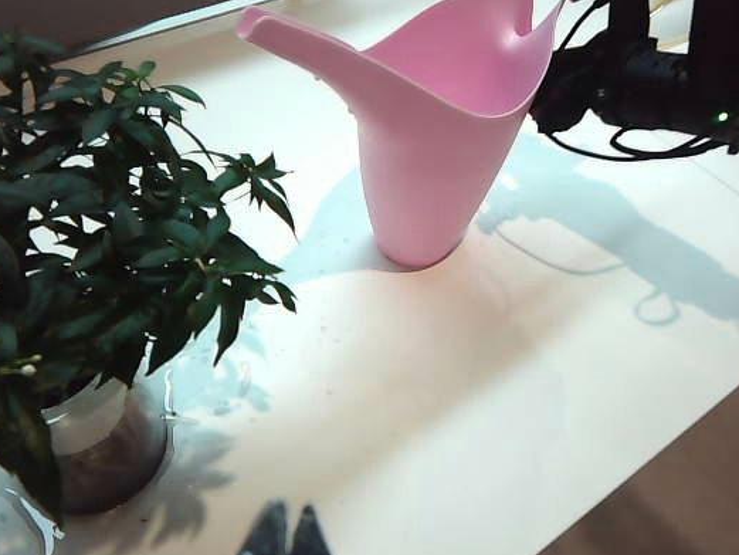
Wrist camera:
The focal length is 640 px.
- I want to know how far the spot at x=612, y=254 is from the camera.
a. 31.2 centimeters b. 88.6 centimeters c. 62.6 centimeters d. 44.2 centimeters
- c. 62.6 centimeters
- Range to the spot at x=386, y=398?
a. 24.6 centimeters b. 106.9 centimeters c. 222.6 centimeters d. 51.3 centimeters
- d. 51.3 centimeters
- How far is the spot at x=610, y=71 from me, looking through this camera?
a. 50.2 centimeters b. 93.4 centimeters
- a. 50.2 centimeters
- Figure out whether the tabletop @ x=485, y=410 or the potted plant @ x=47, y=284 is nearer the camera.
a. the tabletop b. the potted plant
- b. the potted plant
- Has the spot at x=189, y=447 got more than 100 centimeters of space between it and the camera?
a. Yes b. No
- b. No
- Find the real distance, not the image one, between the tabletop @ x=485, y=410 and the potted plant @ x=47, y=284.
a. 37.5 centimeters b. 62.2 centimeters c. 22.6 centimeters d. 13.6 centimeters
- a. 37.5 centimeters
